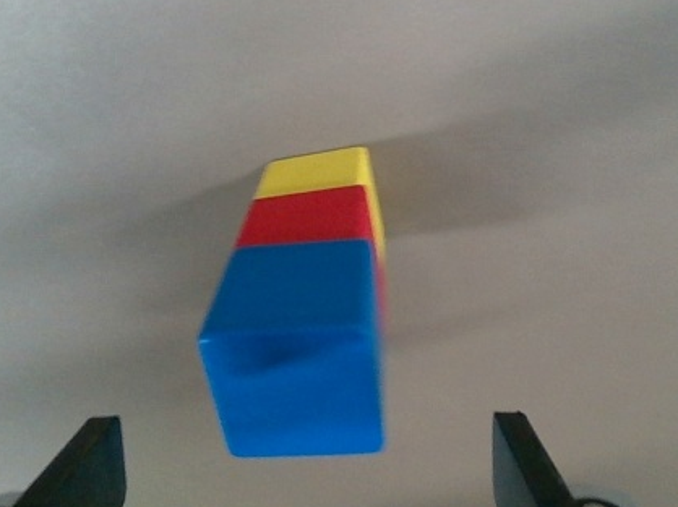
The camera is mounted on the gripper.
the blue block span across:
2.0 inches.
